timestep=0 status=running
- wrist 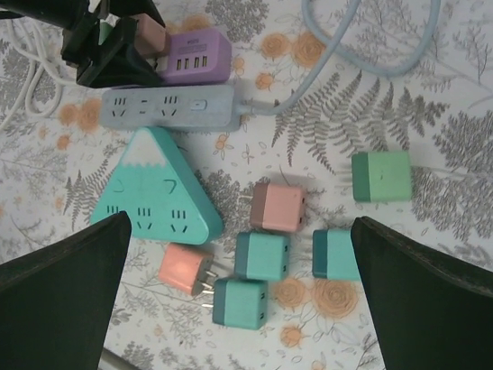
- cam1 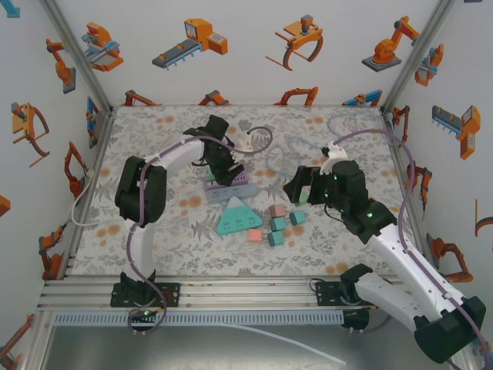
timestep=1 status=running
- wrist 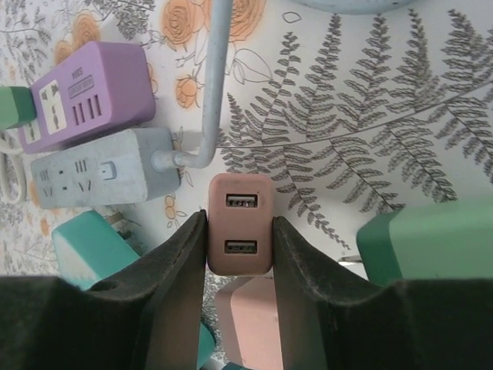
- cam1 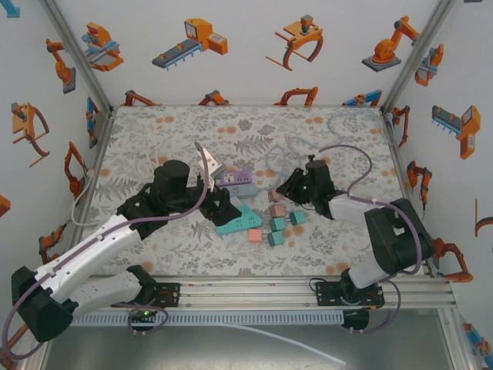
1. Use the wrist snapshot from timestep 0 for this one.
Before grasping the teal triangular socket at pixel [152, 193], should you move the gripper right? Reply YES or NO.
NO
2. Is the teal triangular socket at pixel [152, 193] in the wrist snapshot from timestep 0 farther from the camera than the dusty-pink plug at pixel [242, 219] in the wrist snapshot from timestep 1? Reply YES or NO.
YES
